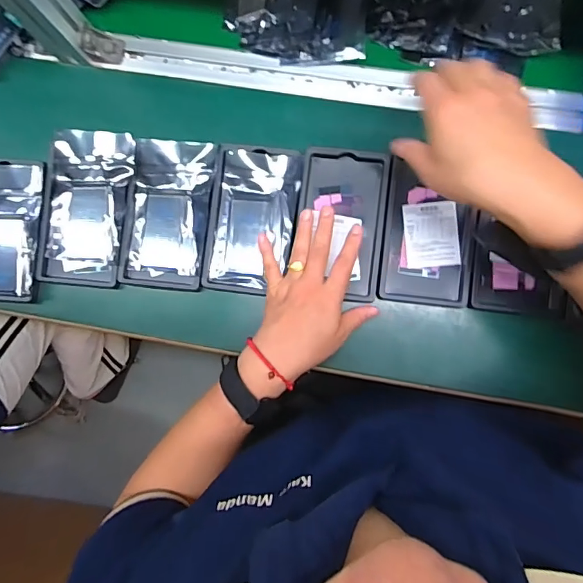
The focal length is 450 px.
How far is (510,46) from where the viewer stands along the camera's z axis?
1.566 feet

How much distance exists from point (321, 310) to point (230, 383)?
11.1 centimetres

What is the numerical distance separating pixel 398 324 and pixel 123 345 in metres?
0.867

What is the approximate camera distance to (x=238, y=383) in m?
0.420

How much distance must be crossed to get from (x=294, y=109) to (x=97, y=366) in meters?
0.835

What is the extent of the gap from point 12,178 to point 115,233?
13.4 cm

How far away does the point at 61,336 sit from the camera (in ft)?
3.112

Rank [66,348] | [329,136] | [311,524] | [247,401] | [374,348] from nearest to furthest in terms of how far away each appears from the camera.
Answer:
1. [311,524]
2. [247,401]
3. [374,348]
4. [329,136]
5. [66,348]

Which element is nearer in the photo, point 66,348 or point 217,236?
point 217,236

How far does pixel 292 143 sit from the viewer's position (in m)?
0.542

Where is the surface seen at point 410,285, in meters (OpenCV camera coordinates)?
(0.128, -0.006, 0.479)

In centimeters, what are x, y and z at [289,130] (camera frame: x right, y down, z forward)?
(-0.3, -19.4, 53.7)

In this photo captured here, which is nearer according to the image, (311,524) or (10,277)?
(311,524)

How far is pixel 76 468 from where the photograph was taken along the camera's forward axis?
4.008 ft

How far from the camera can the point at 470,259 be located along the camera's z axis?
466mm

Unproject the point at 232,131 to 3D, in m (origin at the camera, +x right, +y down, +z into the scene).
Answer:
(-0.074, -0.201, 0.560)

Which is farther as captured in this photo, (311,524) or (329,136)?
(329,136)

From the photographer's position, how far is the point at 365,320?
45.9cm

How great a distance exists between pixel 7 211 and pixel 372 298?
1.393ft

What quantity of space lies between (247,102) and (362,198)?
191 mm

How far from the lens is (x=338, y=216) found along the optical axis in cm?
48.5

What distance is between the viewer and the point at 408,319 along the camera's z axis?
0.477m

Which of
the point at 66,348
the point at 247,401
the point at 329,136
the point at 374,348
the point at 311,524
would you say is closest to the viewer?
the point at 311,524
